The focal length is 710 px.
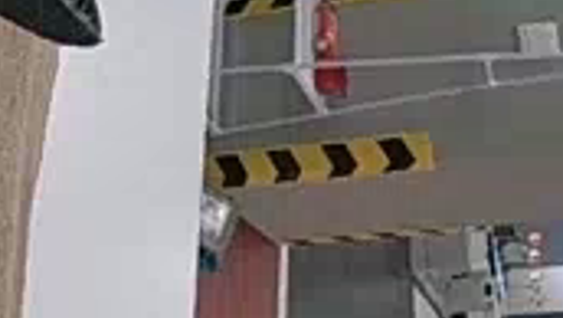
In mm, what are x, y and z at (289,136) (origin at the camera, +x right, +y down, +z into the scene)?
(35, -73, 2386)

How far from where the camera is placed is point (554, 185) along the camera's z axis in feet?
7.832

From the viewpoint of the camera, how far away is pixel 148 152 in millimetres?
519

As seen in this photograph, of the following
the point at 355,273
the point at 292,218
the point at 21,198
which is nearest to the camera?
the point at 21,198

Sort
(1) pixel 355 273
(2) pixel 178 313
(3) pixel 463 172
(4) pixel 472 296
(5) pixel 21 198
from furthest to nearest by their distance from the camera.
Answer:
(4) pixel 472 296
(1) pixel 355 273
(3) pixel 463 172
(2) pixel 178 313
(5) pixel 21 198

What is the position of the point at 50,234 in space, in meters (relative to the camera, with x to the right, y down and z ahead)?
(-0.123, 0.042, 0.403)

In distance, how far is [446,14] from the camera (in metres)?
2.366

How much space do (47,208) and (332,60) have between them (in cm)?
188.3

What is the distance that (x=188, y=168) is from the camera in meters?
0.570

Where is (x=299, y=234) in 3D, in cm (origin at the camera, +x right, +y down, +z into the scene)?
(8.2, 31.3, 294.5)

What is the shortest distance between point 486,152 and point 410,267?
179.27 inches

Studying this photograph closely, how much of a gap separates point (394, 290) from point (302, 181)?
3.555 metres

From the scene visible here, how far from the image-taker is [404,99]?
2204 millimetres

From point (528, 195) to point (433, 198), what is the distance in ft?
1.133

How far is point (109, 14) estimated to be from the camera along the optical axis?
49.2cm

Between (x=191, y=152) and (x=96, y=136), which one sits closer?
(x=96, y=136)

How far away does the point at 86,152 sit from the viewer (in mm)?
447

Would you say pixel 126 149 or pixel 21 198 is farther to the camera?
pixel 126 149

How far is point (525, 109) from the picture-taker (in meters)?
2.137

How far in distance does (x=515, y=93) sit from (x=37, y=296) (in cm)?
199.4

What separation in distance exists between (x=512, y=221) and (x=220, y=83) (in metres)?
1.242

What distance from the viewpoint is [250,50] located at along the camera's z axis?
2.568 meters
